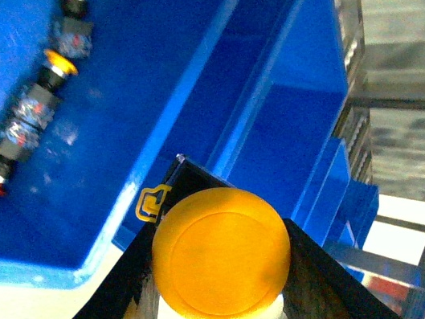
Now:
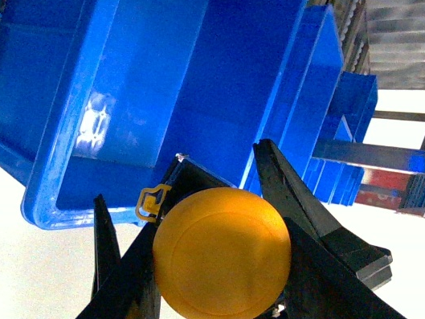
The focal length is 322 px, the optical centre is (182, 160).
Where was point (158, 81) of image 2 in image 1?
hidden
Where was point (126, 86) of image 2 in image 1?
hidden
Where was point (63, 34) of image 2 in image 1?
hidden
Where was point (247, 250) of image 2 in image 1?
moved
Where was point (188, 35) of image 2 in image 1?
[235, 151]
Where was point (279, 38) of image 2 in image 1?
[305, 165]
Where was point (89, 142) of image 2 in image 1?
hidden
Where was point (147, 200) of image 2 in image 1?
moved
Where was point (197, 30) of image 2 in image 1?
[241, 147]
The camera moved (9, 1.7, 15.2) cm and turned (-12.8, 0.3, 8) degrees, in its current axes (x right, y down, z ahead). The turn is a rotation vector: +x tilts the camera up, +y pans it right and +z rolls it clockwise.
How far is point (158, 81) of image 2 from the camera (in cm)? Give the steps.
Match in image 1: hidden, so can't triangulate
Estimated depth: about 51.8 cm
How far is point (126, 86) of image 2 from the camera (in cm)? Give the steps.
Match in image 1: hidden, so can't triangulate
Estimated depth: about 46.5 cm
